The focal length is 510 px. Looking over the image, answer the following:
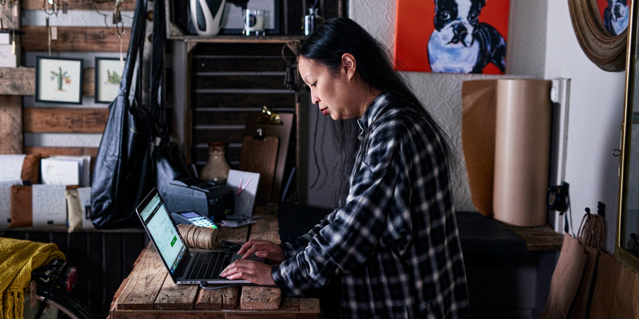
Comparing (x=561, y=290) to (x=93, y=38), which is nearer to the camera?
(x=561, y=290)

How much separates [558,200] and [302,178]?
4.61 feet

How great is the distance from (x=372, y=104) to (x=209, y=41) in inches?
67.1

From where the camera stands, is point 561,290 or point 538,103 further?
point 538,103

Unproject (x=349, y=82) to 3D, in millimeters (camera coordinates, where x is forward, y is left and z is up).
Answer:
(1438, -83, 216)

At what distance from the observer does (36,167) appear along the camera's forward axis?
9.78 ft

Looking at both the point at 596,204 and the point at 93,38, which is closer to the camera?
the point at 596,204

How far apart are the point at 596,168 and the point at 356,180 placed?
137 cm

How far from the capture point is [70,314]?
2363mm

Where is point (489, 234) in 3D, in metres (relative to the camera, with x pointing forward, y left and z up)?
(2.44, -0.81, -0.36)

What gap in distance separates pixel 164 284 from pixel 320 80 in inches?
31.3

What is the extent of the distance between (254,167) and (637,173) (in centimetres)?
204

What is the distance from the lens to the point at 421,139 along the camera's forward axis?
1.31 metres

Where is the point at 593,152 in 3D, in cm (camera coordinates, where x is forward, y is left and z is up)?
(222, -119, 3)

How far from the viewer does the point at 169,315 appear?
1451 millimetres

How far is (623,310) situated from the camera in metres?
1.62

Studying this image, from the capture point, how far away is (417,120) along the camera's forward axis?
1342 millimetres

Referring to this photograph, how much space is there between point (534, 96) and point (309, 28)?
1221 mm

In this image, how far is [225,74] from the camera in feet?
10.1

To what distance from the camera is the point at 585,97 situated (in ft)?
7.52

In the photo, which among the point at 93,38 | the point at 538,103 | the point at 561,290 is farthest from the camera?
the point at 93,38

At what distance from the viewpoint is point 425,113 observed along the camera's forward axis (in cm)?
141

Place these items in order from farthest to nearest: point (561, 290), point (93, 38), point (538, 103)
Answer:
point (93, 38) → point (538, 103) → point (561, 290)
